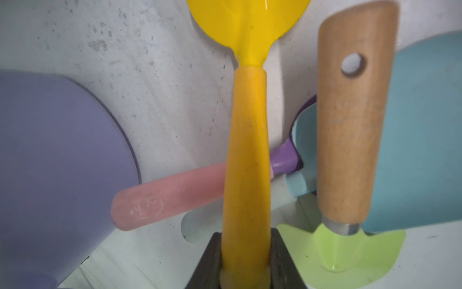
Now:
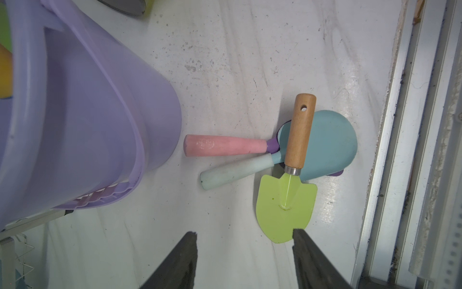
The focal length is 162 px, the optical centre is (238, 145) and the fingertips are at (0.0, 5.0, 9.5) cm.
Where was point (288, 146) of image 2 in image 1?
[323, 178]
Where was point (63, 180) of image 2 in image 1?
out of view
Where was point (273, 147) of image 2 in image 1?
[287, 163]
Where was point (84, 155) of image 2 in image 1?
out of view
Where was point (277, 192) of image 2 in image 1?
[314, 250]
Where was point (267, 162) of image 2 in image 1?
[281, 200]
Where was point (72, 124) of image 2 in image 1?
out of view
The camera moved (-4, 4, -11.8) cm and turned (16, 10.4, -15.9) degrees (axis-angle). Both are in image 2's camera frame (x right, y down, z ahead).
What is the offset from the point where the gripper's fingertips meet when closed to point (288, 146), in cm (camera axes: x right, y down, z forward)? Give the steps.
Match in image 1: (323, 178)
Lens distortion: small
With the camera's turn undone = (323, 178) rotated by (-16, -10.4, 15.9) degrees = (277, 245)
Disparity in y = 245 - 146 = 99 px
Pixels from centre = 245 - 145 = 100 px
Depth = (focal length * move down - pixels from centre * move ahead) / disparity = (162 * 4 - 100 * (-11.8)) / 99 = (648 - (-1180)) / 99 = 1828 / 99 = 18.5 cm
Right of the camera = (x - centre x) * depth / focal length = (288 - 238) * 18.5 / 162 = 5.7 cm
Down from the camera = (y - centre y) * depth / focal length = (146 - 145) * 18.5 / 162 = 0.1 cm
Offset = (right, down, depth) - fingertips = (5.7, 0.1, 18.5) - (0.0, 5.0, 9.5) = (5.7, -4.9, 9.0) cm
If I closed now, would that point be between the fingertips? no
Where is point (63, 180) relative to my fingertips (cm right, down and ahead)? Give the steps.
Match in image 1: out of view, so can't triangulate
Depth: about 10.9 cm
Right of the camera: about -11.8 cm
Down from the camera: about 2.2 cm
Offset = (right, down, depth) - fingertips = (-11.8, 2.2, 10.9) - (0.0, 5.0, 9.5) = (-11.8, -2.8, 1.4) cm
If I closed now, would that point be between the fingertips? no
